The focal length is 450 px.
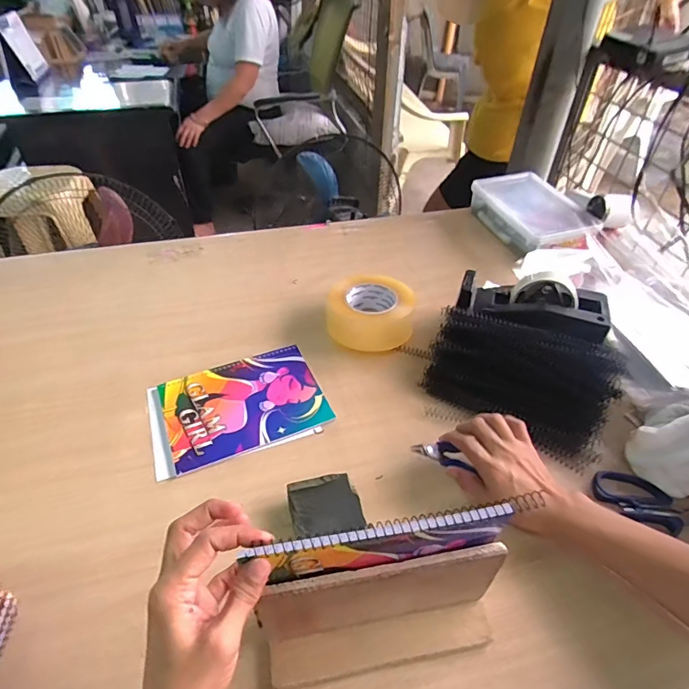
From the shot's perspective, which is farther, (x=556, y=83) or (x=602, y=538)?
(x=556, y=83)

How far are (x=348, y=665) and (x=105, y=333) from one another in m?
0.582

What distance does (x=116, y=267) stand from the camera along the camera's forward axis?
2.746 ft

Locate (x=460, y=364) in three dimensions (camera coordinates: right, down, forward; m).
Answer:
(0.159, 0.028, 0.616)

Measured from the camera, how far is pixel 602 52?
0.818 metres

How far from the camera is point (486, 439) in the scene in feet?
1.585

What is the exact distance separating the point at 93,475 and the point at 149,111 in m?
1.889

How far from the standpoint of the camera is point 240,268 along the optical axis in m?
0.815

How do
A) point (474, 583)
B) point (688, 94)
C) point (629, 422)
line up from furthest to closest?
point (688, 94), point (629, 422), point (474, 583)

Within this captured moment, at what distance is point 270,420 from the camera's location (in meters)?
0.572

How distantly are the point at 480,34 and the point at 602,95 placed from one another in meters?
0.684

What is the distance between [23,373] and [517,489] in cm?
66.7

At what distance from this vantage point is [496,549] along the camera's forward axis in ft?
1.157

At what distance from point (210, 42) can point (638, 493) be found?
9.170ft

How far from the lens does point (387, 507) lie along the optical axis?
0.481 metres

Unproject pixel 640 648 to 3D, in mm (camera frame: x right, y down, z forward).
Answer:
(273, 280, 415)

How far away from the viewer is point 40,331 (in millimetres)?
708

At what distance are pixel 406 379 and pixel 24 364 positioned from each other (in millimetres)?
552

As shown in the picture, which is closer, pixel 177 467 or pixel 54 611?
pixel 54 611

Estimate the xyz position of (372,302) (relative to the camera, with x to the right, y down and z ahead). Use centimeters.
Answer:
(4.6, -6.7, 72.4)

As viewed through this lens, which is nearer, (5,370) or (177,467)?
(177,467)

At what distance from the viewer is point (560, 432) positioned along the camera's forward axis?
1.835ft

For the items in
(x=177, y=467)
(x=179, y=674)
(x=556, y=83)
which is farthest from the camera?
(x=556, y=83)
